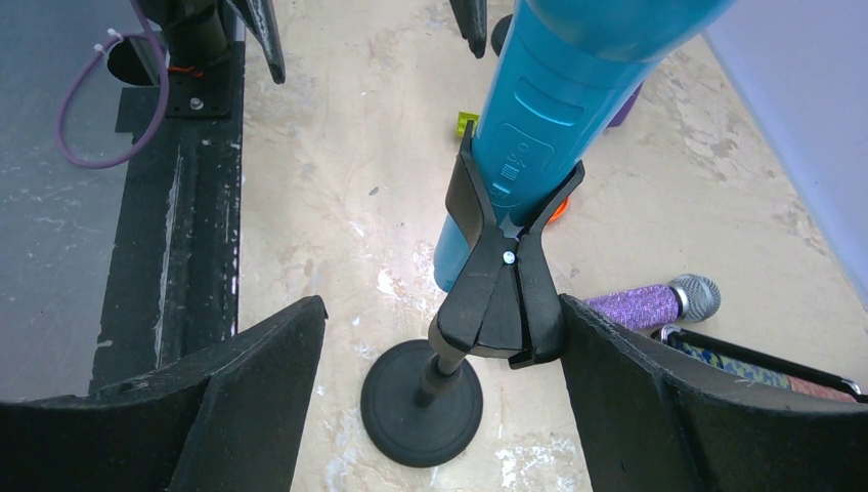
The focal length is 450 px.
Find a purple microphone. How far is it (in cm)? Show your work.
Location: (649, 306)
Endpoints: (649, 286), (659, 324)
Size in the image = √((659 - 649)² + (324 - 286)²) = 39 px
Real size ≈ 3.8 cm
Distance from the camera = focal length × real size / size in the image = 450 × 3.8 / 39 = 43.8 cm
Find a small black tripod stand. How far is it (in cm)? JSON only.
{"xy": [498, 318], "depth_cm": 13.1}
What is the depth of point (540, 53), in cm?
10.0
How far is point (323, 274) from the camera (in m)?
0.45
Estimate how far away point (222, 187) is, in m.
0.47
